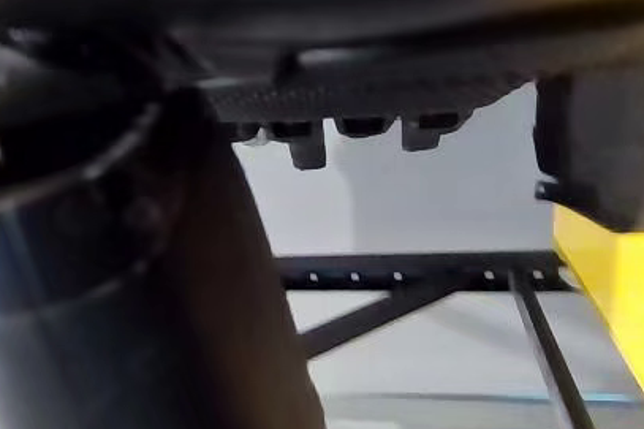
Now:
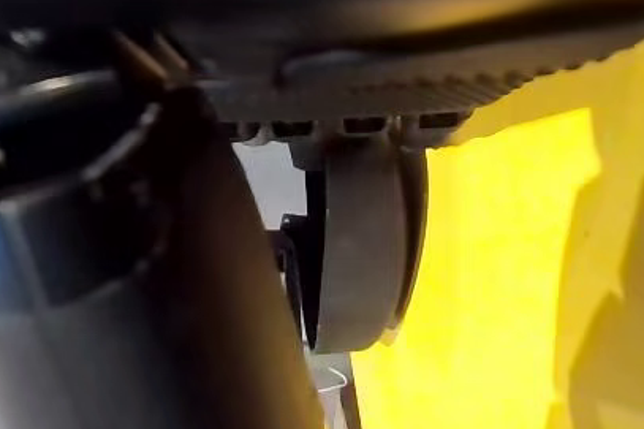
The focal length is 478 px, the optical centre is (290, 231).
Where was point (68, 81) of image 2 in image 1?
moved
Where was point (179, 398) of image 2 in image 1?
on the gripper
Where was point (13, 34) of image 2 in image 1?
on the gripper
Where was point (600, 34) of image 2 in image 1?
on the gripper
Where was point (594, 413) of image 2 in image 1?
out of view
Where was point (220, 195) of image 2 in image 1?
on the gripper
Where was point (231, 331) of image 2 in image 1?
on the gripper
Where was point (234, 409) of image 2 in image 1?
on the gripper
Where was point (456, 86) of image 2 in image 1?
on the gripper
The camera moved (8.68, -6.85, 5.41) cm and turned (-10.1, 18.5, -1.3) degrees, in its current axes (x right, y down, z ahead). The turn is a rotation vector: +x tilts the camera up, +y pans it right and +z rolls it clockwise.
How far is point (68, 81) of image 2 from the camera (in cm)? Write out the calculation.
Same point in image 1: it moved, so can't triangulate
Depth by eye ≈ 5.8 cm
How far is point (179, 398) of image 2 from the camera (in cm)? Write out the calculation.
Same point in image 1: it moves with the camera, so can't triangulate
Depth by eye ≈ 5.4 cm
